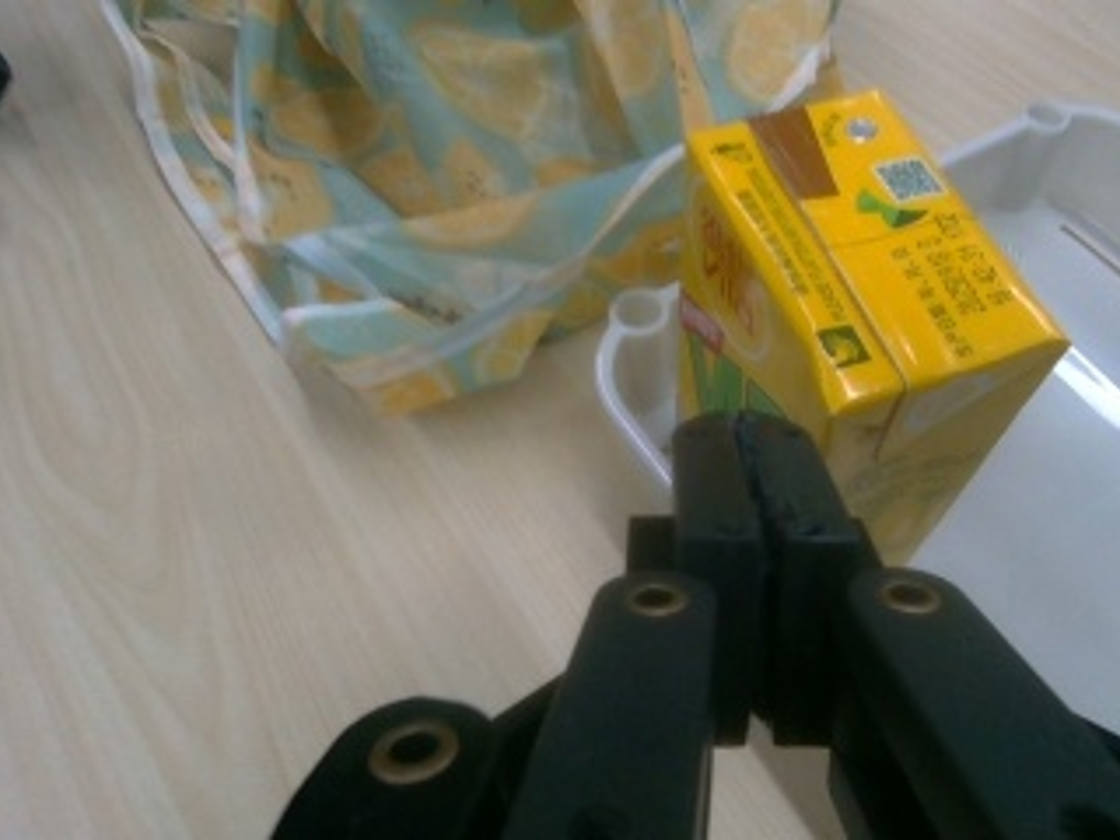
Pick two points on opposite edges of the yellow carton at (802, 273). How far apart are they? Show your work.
Physical size ~ 6.9 cm
Edges: (688, 188), (1006, 424)
Size in pixels = sqrt((1006 - 688)**2 + (424 - 188)**2) = 396 px
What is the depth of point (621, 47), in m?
0.243
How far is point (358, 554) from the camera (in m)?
0.210
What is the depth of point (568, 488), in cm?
22.2
